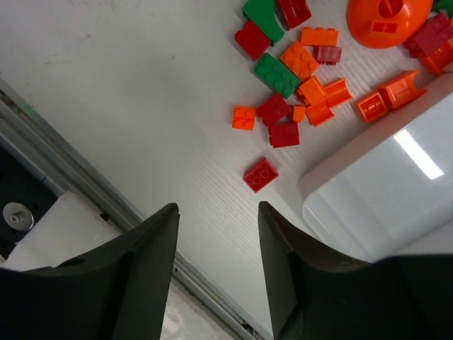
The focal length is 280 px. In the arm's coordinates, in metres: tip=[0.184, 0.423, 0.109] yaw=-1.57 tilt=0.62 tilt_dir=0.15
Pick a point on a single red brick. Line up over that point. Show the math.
Single red brick: pixel (260, 174)
Where the gripper would land: (232, 169)
Error right in the picture ~ 0.023 m
Error up in the picture ~ -0.001 m
Picture right, in the arm's axes = (cos(yaw), sin(yaw)) = (cos(-1.57), sin(-1.57)) = (0.001, -1.000)
Picture up, in the arm's axes = (-sin(yaw), cos(yaw)) = (1.000, 0.001)
Move = error right * picture right + error up * picture up = 0.023 * (0.001, -1.000) + (-0.001) * (1.000, 0.001) = (-0.001, -0.023) m
Target = tip + move = (0.184, 0.423) + (-0.001, -0.023) = (0.183, 0.400) m
Length of the move = sqrt((-0.001)**2 + (-0.023)**2) = 0.023 m
Lined up to begin with (within 0.02 m)? 0.023 >= 0.02, so no
